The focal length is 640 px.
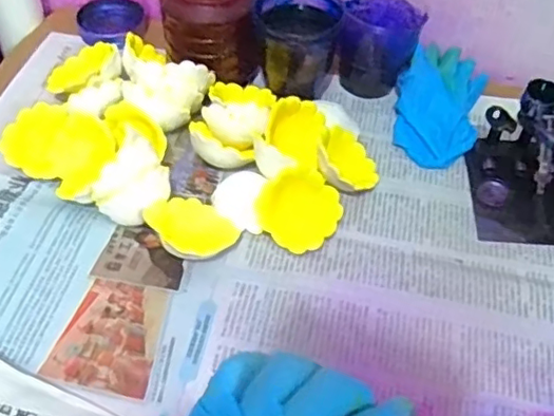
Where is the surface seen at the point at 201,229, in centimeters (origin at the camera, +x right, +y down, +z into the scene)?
(-5.3, 1.5, 44.3)

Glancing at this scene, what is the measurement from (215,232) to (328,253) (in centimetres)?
8.1

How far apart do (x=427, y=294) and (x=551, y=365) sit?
0.284 ft

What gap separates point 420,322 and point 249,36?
0.26m

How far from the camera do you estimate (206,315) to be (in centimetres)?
41.6

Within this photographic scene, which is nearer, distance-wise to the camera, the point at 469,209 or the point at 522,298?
the point at 522,298

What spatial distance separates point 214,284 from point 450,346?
158mm

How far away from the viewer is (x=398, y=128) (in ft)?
1.77

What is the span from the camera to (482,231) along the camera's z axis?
1.569 feet

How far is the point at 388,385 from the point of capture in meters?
0.40

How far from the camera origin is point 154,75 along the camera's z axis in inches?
19.72

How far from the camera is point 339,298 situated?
0.43 meters

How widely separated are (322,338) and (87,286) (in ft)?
0.53

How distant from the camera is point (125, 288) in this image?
42.9 centimetres

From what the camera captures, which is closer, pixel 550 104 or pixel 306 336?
pixel 306 336

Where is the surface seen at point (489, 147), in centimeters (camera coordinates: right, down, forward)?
(16.7, -4.8, 50.6)

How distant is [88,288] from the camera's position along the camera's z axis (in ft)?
1.42

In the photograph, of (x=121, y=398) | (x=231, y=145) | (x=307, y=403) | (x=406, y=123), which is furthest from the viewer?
(x=406, y=123)

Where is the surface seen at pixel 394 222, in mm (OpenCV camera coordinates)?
(88, 11, 483)

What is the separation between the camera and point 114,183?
0.43m

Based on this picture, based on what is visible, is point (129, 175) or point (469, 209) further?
point (469, 209)

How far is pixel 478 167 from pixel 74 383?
0.34 metres

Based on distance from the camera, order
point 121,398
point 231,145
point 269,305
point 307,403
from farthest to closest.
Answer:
point 231,145
point 269,305
point 121,398
point 307,403
